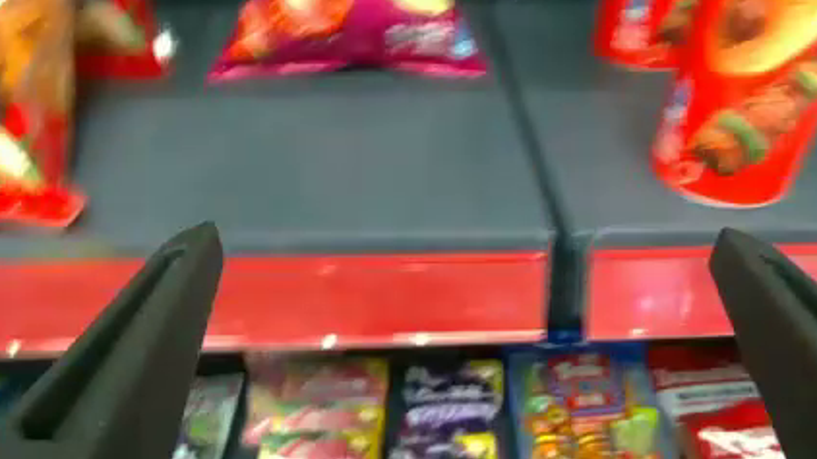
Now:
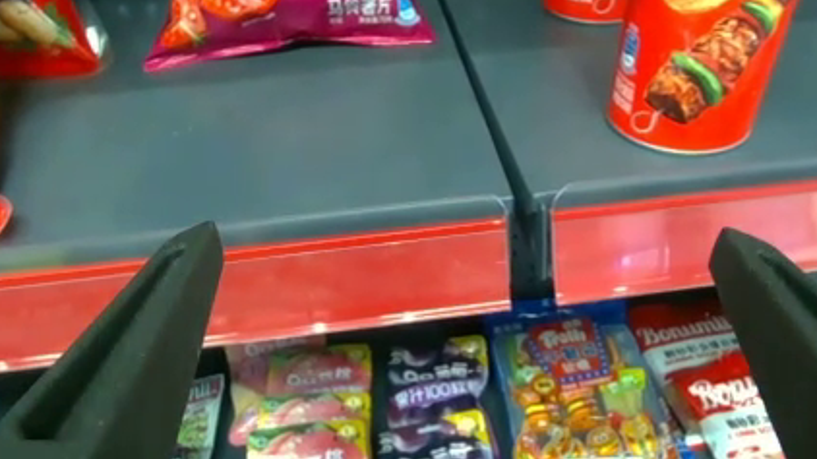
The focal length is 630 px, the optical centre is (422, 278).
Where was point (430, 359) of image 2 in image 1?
[445, 379]
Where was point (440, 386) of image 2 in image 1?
[453, 406]
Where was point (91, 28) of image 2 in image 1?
[165, 35]
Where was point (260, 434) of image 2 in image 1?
[273, 437]
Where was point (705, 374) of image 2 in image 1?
[717, 420]
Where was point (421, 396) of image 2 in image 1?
[434, 414]
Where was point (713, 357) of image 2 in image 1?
[727, 404]
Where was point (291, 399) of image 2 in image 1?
[306, 406]
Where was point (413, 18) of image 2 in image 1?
[470, 50]
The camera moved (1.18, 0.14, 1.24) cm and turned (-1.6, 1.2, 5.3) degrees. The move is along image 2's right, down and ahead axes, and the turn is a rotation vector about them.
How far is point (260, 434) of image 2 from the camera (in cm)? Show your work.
Same point in image 1: (273, 437)
Lens distortion: small
Without the rotation = (273, 437) rotated by (1.6, -1.2, -5.3) degrees = (275, 433)
Disparity in x = 275 - 260 = 15 px
Pixels from centre = 275 - 422 = -147 px
Depth = (focal length * move right - pixels from centre * move ahead) / disparity = (630 * 1.18 - (-147) * 1.24) / 15 = (743.4 - (-182.28)) / 15 = 925.68 / 15 = 61.7 cm
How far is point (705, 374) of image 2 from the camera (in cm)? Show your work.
Same point in image 1: (717, 420)
Lens distortion: small
Without the rotation = (717, 420) rotated by (1.6, -1.2, -5.3) degrees = (710, 374)
Disparity in x = 710 - 705 = 5 px, too small to triangulate
Depth by eye ≈ 64.8 cm
